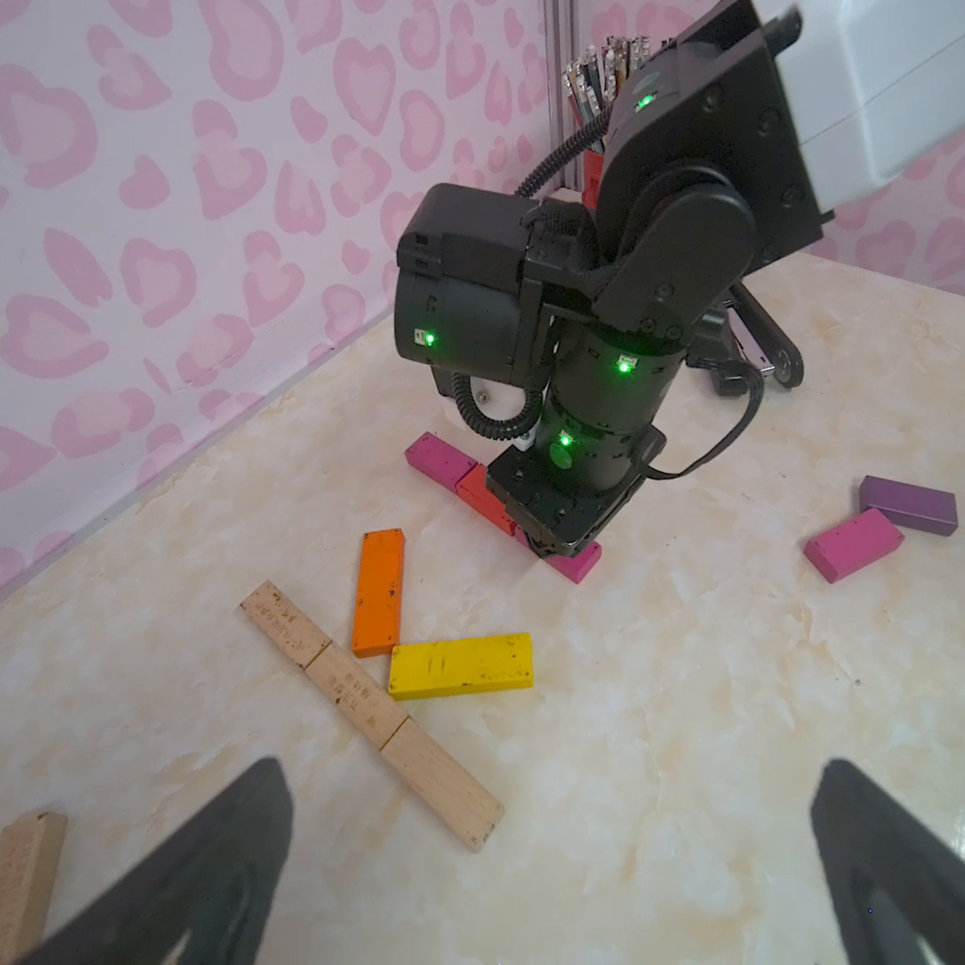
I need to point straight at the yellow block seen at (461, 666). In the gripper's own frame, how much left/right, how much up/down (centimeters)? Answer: Shift 5.7 cm to the left and 16.5 cm down.
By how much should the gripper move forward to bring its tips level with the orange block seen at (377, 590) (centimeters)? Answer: Roughly 24.5 cm.
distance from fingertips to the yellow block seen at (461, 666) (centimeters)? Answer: It measures 26.1 cm.
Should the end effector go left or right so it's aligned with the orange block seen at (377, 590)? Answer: Left, no doubt.
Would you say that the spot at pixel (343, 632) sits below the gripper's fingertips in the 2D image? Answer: No.
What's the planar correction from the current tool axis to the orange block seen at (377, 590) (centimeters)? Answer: The sideways and vertical offset from the gripper's axis to the orange block seen at (377, 590) is 12.2 cm to the left and 14.9 cm down.
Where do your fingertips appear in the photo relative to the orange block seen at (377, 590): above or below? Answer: The fingertips appear below the orange block seen at (377, 590) in the photo.
